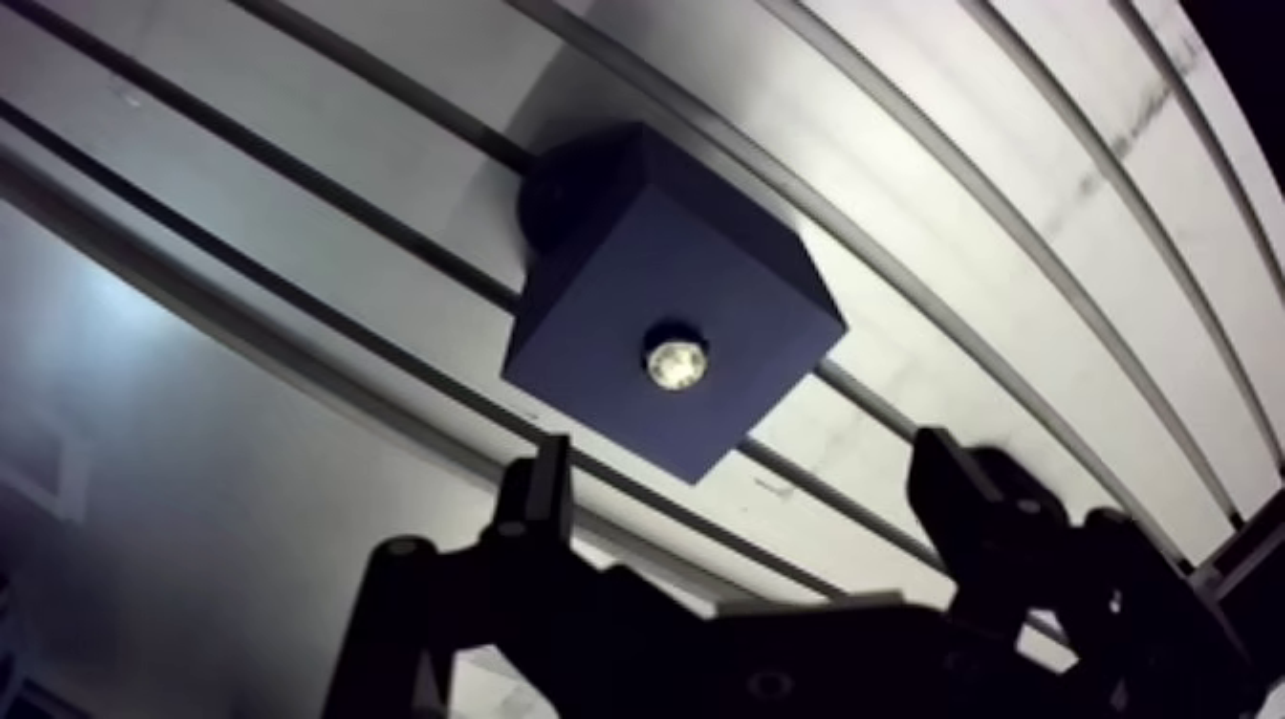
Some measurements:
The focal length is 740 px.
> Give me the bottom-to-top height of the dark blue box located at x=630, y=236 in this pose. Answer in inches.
I'd say 2.7 inches.
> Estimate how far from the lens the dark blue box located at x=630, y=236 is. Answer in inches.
That's 7.6 inches.
